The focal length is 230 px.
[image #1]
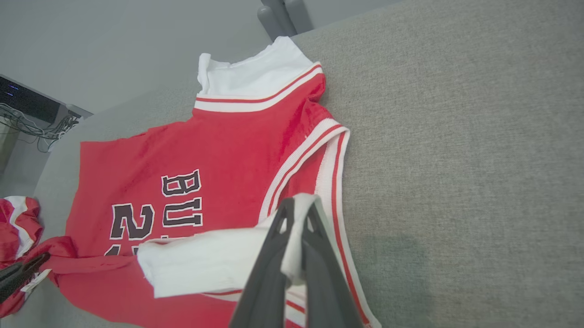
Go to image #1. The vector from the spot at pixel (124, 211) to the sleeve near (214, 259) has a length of 210 millimeters.
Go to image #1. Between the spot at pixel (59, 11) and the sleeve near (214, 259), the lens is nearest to the sleeve near (214, 259).
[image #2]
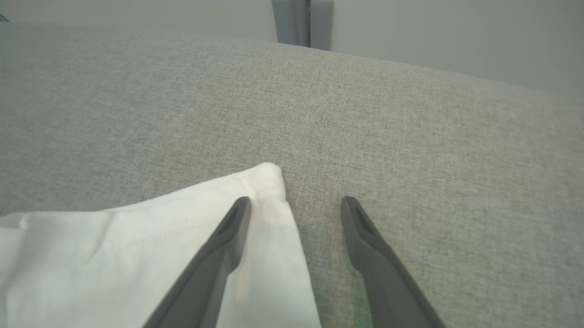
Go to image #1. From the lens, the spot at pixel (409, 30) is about 199 millimeters away.
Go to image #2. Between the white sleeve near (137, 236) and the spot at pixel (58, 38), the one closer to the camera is the white sleeve near (137, 236).
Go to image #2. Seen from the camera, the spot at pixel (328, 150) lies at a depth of 120 millimeters.
